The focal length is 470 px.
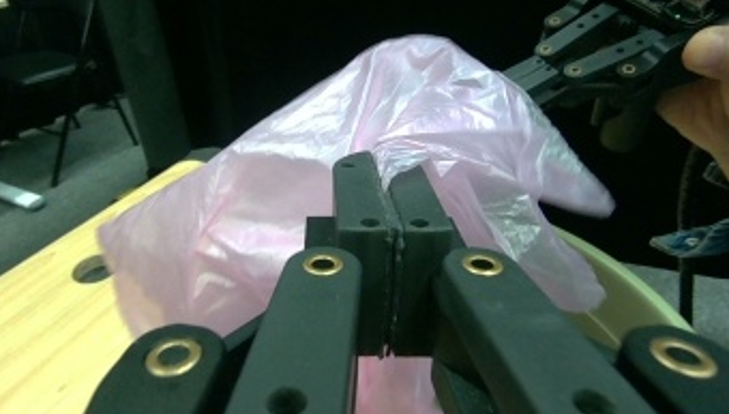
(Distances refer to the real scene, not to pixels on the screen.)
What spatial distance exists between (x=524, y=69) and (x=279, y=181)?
155 millimetres

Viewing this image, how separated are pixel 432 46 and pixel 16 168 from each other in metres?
2.26

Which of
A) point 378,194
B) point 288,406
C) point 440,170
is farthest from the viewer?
point 440,170

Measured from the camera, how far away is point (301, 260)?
7.6 centimetres

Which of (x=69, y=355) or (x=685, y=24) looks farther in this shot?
(x=69, y=355)

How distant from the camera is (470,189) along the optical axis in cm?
12.2

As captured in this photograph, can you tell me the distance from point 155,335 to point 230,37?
1398 millimetres

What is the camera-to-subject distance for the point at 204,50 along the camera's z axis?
54.57 inches

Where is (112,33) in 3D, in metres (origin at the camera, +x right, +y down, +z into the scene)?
(-0.759, -0.523, 1.331)

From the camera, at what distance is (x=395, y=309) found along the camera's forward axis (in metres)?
0.09

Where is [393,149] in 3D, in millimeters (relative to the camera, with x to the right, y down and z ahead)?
(8, -16, 126)

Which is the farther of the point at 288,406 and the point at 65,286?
the point at 65,286

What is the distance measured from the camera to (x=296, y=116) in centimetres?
16.0

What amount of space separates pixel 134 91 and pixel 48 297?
3.761 feet

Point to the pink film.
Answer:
(311,187)

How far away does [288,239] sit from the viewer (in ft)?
0.43

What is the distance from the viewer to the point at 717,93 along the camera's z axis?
0.26 meters

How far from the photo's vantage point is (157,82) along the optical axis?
1.43 meters
